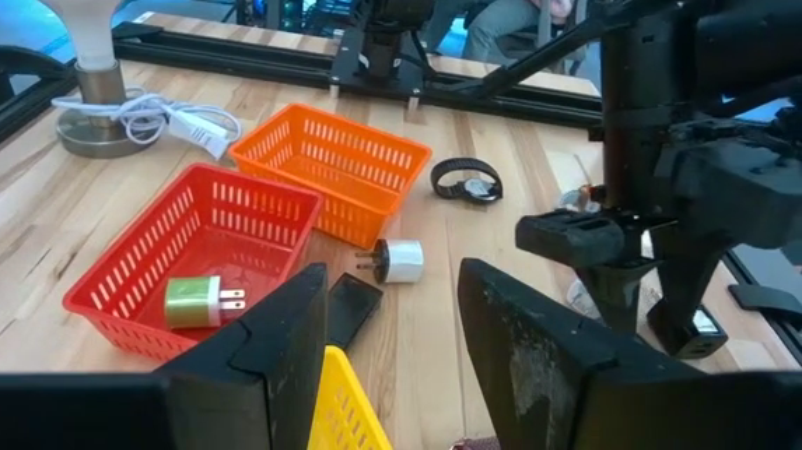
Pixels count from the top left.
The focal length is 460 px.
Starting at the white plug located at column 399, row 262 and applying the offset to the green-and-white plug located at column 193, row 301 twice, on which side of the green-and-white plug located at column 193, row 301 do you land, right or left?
Left
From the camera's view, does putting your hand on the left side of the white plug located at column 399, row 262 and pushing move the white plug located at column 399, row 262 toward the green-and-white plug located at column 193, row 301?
No
